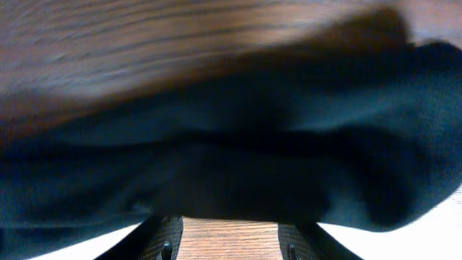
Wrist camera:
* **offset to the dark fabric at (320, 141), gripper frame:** right by 3 centimetres, up by 3 centimetres and forward by 1 centimetre
